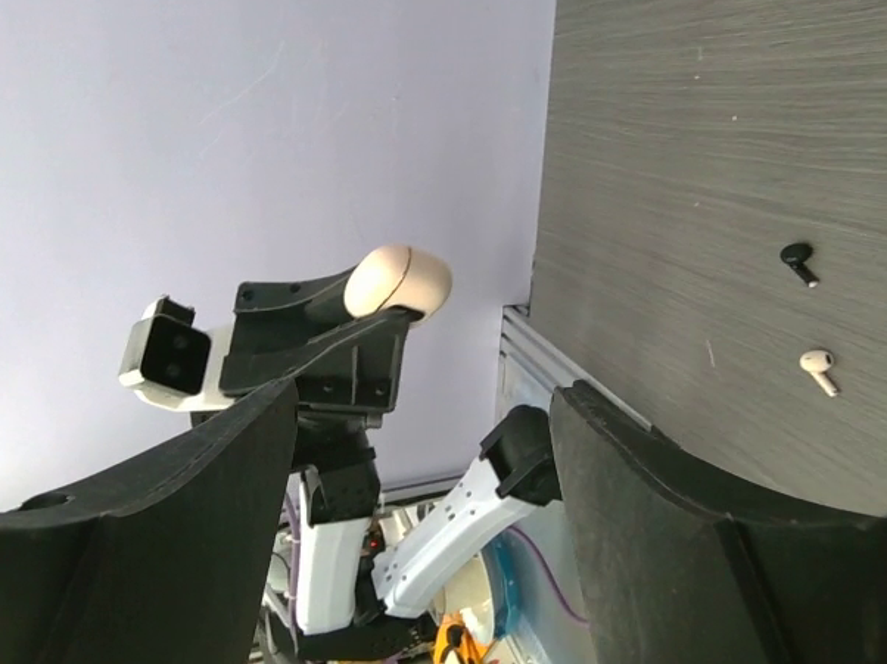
Question: How far to the left or right of where the gripper is pointing is the cream earbud at <818, 359>?
A: right: 0.257 m B: left: 0.257 m
Answer: A

Question: The black earbud at <794, 255> — how far ahead of the fingertips along the approach axis?
A: 0.202 m B: 0.096 m
Answer: A

Question: Give the lateral move that would center the gripper on the black earbud at <794, 255>.
A: right: 0.247 m B: left: 0.247 m
Answer: A

Question: How far ahead of the fingertips, in the direction they point, is the cream earbud at <818, 359>?
A: 0.142 m B: 0.663 m C: 0.238 m D: 0.397 m
Answer: A

